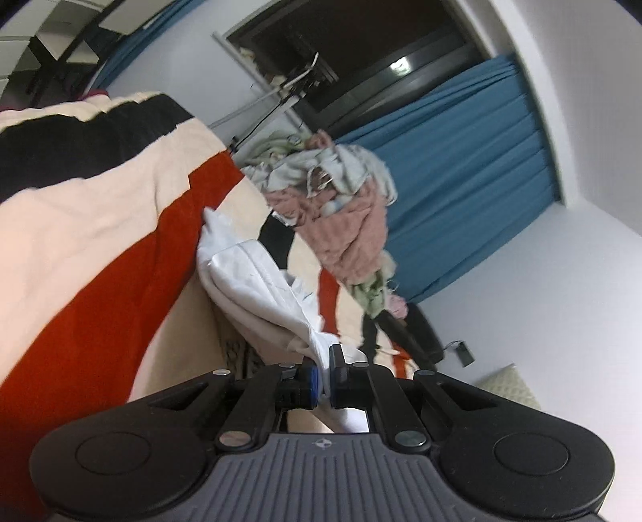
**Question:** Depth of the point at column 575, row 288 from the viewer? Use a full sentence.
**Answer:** As far as I can tell, the point at column 575, row 288 is 1.49 m from the camera.

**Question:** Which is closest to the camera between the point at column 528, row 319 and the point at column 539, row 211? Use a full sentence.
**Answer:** In this photo, of the point at column 528, row 319 and the point at column 539, row 211, the one closer to the camera is the point at column 528, row 319.

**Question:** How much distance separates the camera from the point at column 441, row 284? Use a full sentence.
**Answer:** The image puts the point at column 441, row 284 at a depth of 2.11 m.

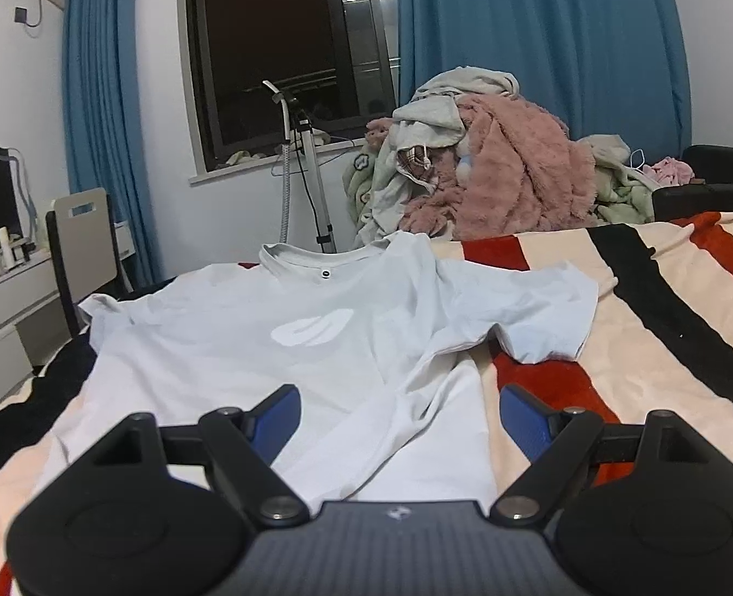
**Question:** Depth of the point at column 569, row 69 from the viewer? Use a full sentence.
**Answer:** As far as I can tell, the point at column 569, row 69 is 1.31 m from the camera.

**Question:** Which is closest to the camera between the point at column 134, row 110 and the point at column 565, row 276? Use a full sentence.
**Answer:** In this photo, of the point at column 134, row 110 and the point at column 565, row 276, the one closer to the camera is the point at column 565, row 276.

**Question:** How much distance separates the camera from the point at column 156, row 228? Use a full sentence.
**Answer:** The image puts the point at column 156, row 228 at a depth of 1.75 m.

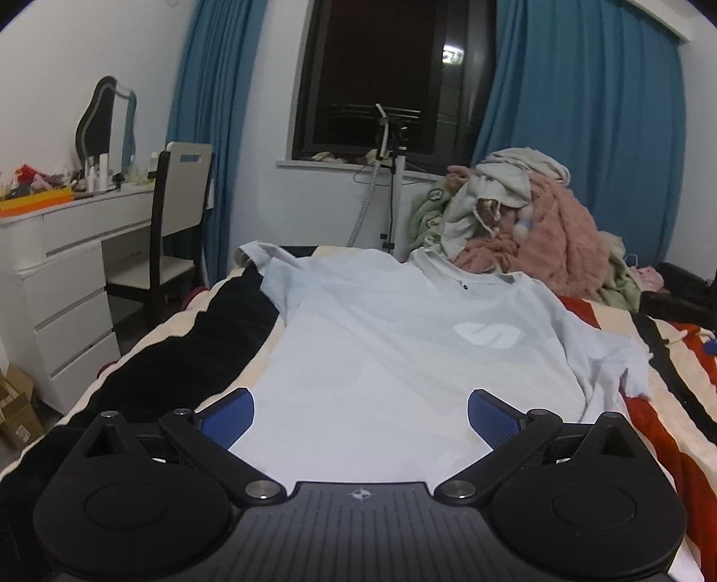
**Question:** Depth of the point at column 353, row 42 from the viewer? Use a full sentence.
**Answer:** As far as I can tell, the point at column 353, row 42 is 1.40 m from the camera.

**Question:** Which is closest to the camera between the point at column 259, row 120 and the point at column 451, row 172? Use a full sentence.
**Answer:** In this photo, of the point at column 259, row 120 and the point at column 451, row 172, the one closer to the camera is the point at column 451, row 172.

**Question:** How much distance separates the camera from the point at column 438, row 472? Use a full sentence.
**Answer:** The image puts the point at column 438, row 472 at a depth of 0.23 m.

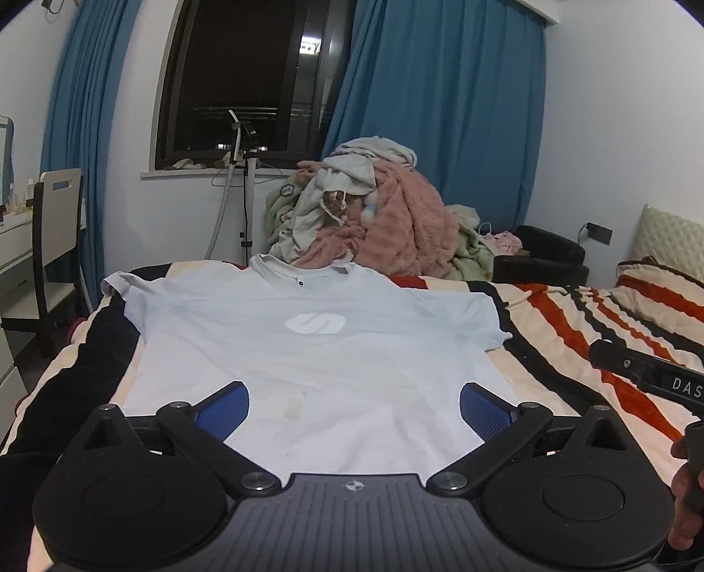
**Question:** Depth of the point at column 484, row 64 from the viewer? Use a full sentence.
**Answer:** As far as I can tell, the point at column 484, row 64 is 1.49 m from the camera.

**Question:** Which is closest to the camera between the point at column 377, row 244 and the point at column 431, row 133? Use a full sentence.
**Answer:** In this photo, of the point at column 377, row 244 and the point at column 431, row 133, the one closer to the camera is the point at column 377, row 244.

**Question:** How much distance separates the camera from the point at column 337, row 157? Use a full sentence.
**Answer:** The image puts the point at column 337, row 157 at a depth of 1.34 m.

